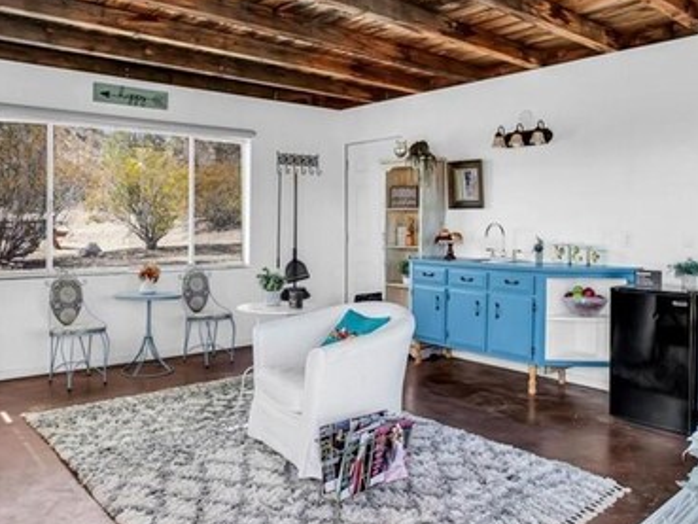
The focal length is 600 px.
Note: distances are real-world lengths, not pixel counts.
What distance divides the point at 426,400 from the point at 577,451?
3.90 ft

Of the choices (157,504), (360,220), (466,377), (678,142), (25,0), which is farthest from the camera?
(360,220)

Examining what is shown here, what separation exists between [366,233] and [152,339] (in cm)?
255

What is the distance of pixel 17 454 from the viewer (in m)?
3.37

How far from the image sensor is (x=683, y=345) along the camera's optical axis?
3861 millimetres

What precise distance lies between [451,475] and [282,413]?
36.7 inches

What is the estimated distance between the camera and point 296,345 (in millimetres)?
3698

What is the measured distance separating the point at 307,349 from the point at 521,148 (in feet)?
9.24

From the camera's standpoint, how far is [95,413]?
4007 mm

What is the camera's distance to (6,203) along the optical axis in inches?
190

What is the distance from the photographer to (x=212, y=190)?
6.02m

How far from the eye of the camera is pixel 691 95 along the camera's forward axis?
4263mm

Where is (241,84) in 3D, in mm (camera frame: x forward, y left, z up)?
(5902, 1096, 1805)

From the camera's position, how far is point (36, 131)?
16.1 ft

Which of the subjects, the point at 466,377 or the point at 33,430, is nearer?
the point at 33,430

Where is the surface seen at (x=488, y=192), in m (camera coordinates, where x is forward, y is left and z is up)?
(5.58, -1.30, 0.66)

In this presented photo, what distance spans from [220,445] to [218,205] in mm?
3126

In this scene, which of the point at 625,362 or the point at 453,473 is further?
the point at 625,362

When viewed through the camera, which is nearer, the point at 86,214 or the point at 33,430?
the point at 33,430

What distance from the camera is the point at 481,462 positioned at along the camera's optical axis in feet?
10.9

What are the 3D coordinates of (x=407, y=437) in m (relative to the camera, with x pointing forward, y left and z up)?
(3.23, -0.30, -0.92)

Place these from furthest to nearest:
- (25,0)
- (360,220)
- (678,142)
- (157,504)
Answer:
(360,220) → (678,142) → (25,0) → (157,504)

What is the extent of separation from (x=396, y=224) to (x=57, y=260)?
3.30 meters
